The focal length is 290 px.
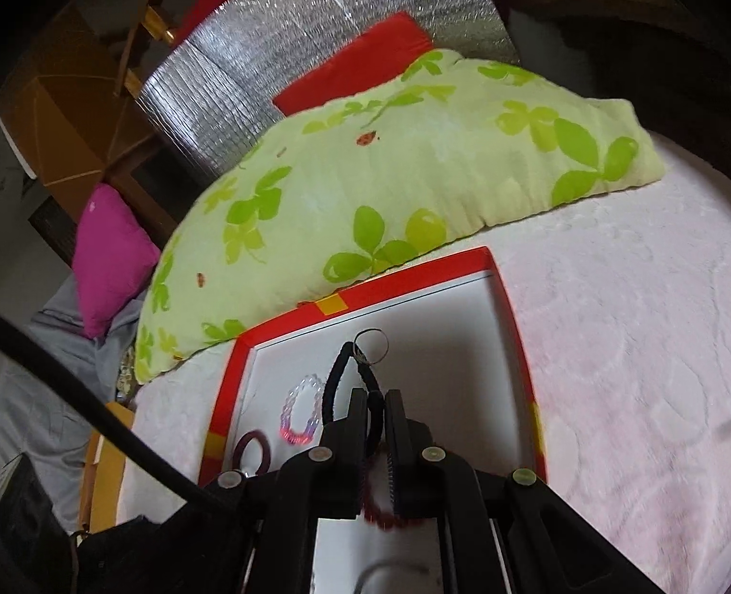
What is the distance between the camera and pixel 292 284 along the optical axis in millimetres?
287

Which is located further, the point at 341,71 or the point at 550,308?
the point at 341,71

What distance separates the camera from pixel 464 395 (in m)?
0.164

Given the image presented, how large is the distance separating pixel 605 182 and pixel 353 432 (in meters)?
0.274

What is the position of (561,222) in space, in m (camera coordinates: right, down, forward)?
(0.170, -0.069, 0.211)

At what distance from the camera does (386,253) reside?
260 mm

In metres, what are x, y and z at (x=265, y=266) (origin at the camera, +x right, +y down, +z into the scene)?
(-0.103, -0.032, 0.292)

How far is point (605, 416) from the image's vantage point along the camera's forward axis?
0.114 meters

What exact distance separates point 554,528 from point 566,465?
0.095 m

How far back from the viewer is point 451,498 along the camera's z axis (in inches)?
2.29

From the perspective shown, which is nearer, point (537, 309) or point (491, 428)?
point (491, 428)

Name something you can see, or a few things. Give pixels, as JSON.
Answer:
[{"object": "black hair tie", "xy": [336, 380]}]

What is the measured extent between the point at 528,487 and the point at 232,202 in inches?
15.47

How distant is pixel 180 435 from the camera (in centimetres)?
30.5

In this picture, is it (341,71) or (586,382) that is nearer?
(586,382)

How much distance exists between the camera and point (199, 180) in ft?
2.729

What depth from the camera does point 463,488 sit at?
6.1 cm

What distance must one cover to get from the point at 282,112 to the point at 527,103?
2.211ft
